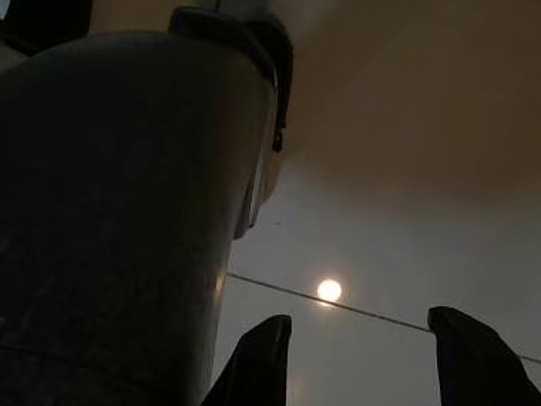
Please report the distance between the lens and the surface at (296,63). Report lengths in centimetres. 54 cm
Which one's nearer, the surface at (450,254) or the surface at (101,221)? the surface at (101,221)
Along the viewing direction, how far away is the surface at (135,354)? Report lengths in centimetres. 9 cm
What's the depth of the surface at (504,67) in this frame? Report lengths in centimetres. 53 cm
